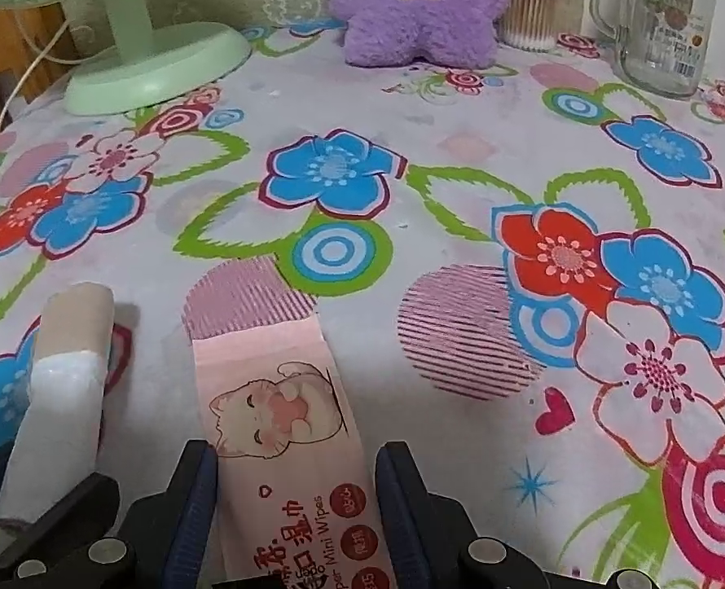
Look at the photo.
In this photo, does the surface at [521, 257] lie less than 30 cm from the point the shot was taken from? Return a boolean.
True

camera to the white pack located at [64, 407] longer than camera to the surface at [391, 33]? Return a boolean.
False

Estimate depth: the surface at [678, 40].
30.2 cm

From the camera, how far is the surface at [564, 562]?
12.2 cm

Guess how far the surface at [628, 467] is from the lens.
14.1 cm

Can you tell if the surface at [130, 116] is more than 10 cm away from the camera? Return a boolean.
True

